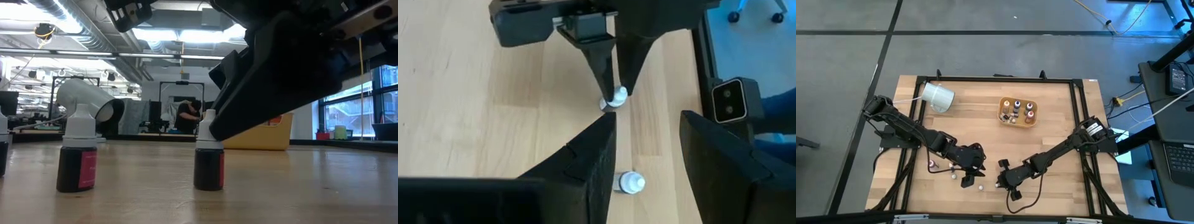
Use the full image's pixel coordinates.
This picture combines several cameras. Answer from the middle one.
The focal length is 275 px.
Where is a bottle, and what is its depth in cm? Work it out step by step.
Pixel: (630, 181)
Edge pixels: (628, 171), (628, 193)
Size in the image = 193 - 171 = 22 px
Real size: about 1.8 cm
Distance from the camera = focal length * real size / size in the image = 275 * 1.8 / 22 = 22.5 cm
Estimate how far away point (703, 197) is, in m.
0.08
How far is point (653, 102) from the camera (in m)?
0.31
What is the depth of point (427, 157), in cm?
21.5
